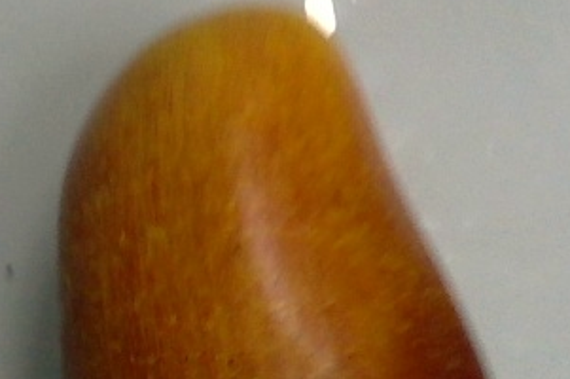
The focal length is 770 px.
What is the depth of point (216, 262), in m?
0.10
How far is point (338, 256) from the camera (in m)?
0.11
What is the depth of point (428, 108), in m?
0.18
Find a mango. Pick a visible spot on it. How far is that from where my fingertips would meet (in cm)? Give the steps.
Where the fingertips would meet: pixel (295, 250), depth ≈ 10.0 cm
Mango: pixel (269, 290), depth ≈ 10.1 cm
Ahead = object depth − fingertip depth = 10.1 − 10.0 = 0.1 cm
Right of the fingertips ≈ -0.3 cm
Down from the fingertips ≈ 0.5 cm
Distance = √(ahead² + right² + down²) = √(0.1² + (-0.3)² + 0.5²) = 0.6 cm
